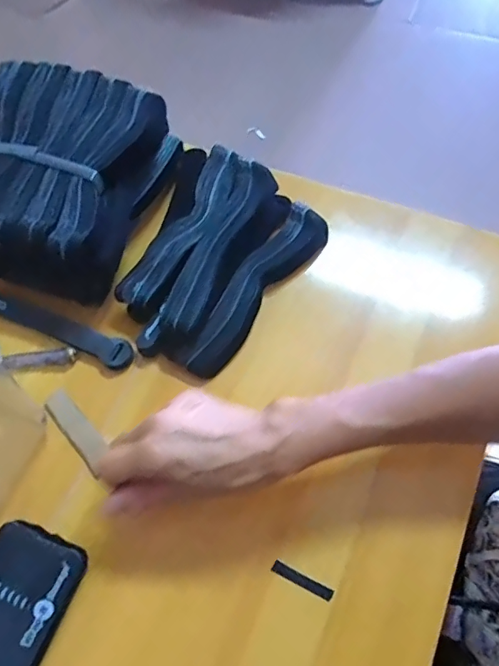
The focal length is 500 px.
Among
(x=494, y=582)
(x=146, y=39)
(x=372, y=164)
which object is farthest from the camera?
(x=372, y=164)

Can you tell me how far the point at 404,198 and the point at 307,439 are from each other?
1602mm

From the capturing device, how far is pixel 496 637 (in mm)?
339

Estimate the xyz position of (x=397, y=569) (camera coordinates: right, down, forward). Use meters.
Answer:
(0.107, 0.172, 0.360)

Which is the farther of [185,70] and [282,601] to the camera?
[185,70]

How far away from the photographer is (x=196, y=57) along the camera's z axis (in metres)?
1.653

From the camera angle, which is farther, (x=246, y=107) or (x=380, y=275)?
(x=246, y=107)

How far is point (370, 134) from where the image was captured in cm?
164.3

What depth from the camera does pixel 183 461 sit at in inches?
12.29

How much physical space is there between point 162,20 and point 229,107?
333 millimetres

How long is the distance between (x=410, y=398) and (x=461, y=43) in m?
1.329

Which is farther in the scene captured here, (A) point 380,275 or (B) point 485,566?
(A) point 380,275

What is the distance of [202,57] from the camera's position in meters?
1.659

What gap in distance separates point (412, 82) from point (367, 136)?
24.1cm

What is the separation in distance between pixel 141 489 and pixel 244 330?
0.175 metres

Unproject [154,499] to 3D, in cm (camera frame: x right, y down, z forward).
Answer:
(-6.4, 11.1, 33.1)

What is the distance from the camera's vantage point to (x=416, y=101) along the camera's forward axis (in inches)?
57.82

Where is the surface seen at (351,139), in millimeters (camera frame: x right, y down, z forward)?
(349, -660, 1688)

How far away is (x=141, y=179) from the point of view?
492 mm

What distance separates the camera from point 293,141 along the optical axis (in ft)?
5.799

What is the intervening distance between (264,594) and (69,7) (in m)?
1.805

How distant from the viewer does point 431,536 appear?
373mm

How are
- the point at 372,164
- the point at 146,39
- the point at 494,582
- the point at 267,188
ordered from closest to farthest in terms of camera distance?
1. the point at 494,582
2. the point at 267,188
3. the point at 146,39
4. the point at 372,164
